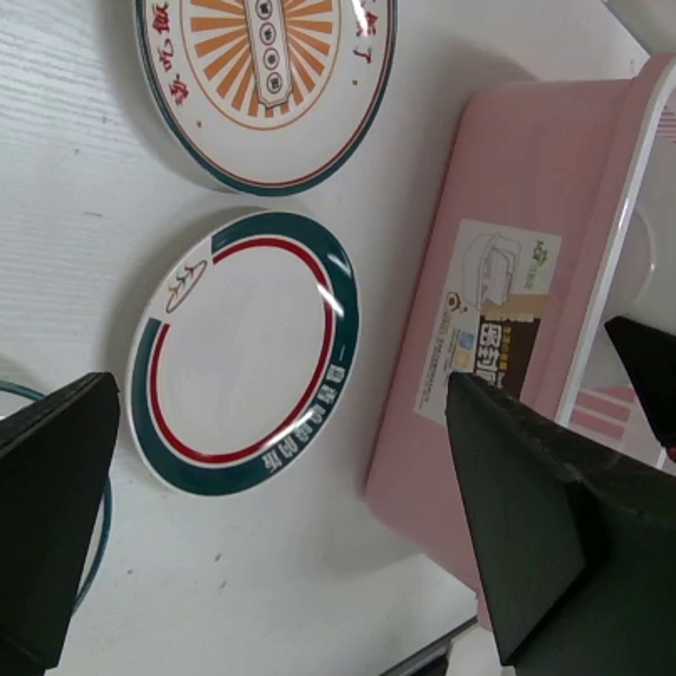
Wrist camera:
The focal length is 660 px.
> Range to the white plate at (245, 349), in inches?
15.7 inches.
